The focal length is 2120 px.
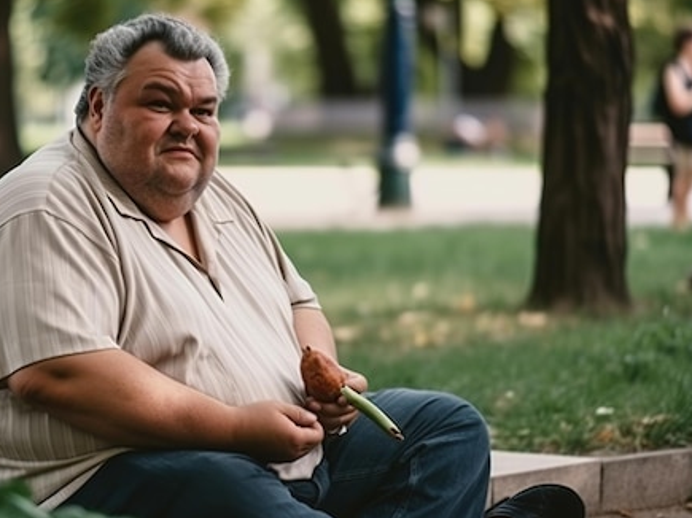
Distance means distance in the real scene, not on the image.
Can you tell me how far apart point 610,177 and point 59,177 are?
710 cm

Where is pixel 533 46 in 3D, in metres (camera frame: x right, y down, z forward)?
(4.63, -5.25, 52.54)

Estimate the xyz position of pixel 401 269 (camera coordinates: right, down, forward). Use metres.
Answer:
(0.39, 0.07, 14.92)

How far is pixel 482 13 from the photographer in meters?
53.8

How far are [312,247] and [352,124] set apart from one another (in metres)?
26.7

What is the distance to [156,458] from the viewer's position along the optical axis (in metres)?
4.56

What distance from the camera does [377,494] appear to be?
5264 millimetres

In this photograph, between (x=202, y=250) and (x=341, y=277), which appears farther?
(x=341, y=277)

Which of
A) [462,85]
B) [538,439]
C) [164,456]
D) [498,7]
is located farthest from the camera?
[462,85]

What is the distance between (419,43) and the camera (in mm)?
53250

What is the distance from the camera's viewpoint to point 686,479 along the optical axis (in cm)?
712

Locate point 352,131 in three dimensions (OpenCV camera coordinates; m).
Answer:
(0.13, -2.63, 43.64)

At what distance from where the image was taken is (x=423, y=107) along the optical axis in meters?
50.0

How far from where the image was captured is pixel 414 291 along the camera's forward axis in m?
13.2

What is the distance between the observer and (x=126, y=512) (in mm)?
4550

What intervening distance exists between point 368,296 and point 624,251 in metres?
1.93

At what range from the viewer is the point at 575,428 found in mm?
7550

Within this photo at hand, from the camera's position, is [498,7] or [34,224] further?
[498,7]

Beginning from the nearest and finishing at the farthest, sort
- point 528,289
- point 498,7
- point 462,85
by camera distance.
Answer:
point 528,289, point 498,7, point 462,85

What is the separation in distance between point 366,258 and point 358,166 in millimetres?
20995

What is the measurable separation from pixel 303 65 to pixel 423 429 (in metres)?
67.6

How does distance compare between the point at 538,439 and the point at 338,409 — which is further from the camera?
the point at 538,439

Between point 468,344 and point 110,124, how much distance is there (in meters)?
5.58
